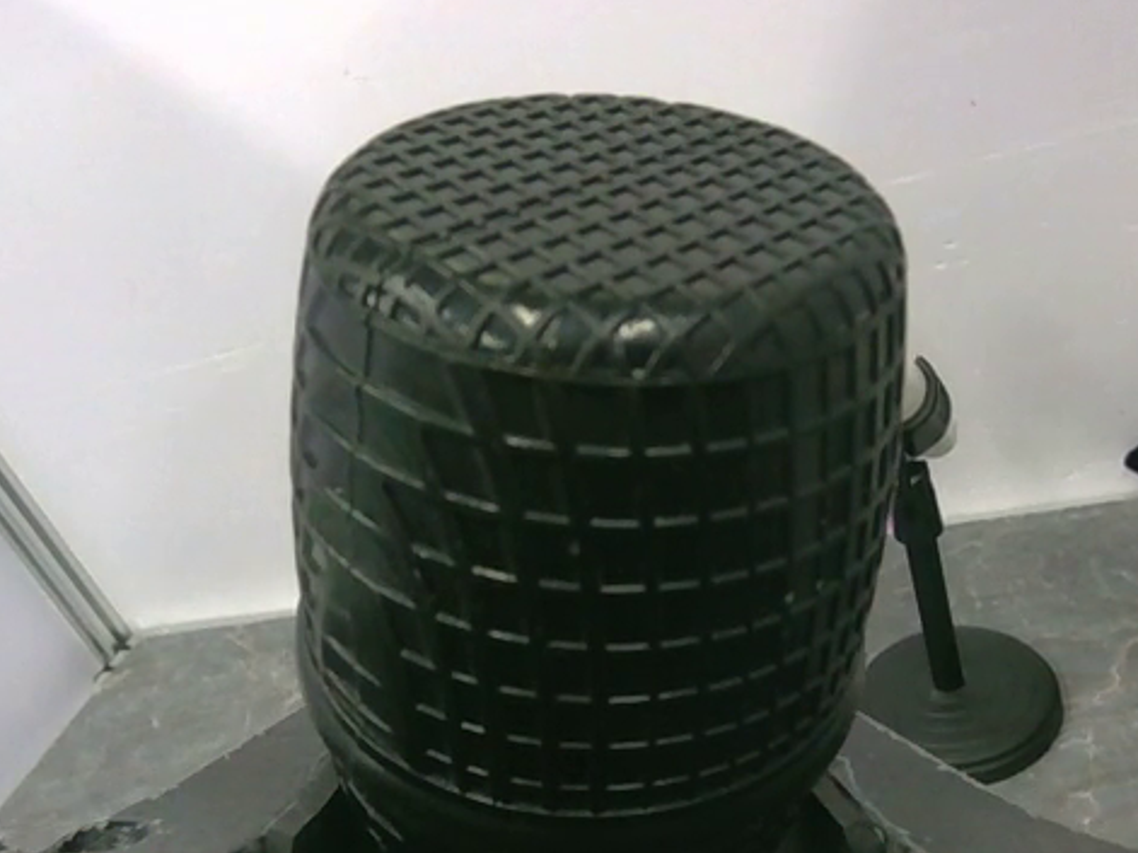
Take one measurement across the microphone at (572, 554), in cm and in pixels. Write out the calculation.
True size: about 4.1 cm
Opposite edges: (296, 548), (878, 562)
Size in the image = sqrt((878 - 296)^2 + (562 - 548)^2) = 582 px
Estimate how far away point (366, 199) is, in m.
0.065
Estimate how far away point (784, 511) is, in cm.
6.3
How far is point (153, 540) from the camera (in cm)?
96.1
